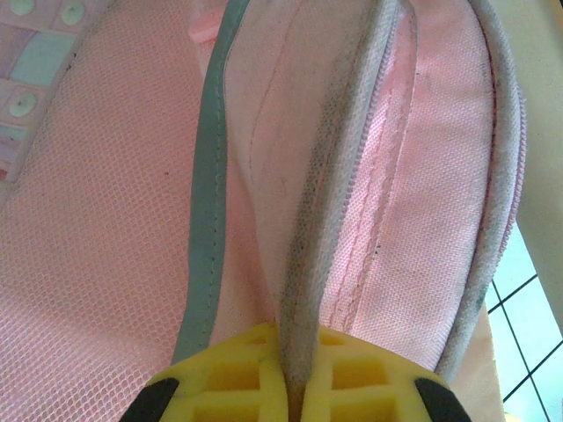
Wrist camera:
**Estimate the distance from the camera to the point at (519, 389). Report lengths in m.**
0.446 meters

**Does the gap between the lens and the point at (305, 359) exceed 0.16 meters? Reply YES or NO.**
NO

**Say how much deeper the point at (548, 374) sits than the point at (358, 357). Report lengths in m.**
0.402 meters

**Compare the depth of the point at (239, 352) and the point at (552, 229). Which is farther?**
the point at (552, 229)

